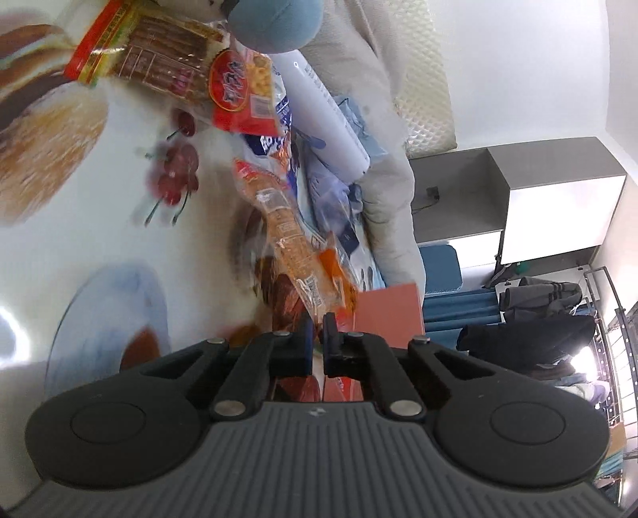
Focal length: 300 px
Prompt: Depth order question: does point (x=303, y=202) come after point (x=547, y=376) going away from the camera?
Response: no

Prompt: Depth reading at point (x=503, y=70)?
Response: roughly 1.41 m

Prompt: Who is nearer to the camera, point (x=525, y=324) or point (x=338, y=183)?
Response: point (x=338, y=183)

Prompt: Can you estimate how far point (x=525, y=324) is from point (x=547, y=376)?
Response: roughly 0.46 m

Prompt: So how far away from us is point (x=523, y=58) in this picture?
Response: roughly 1.30 m

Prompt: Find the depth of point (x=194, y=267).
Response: roughly 0.17 m

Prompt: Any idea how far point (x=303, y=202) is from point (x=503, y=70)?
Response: roughly 1.97 m

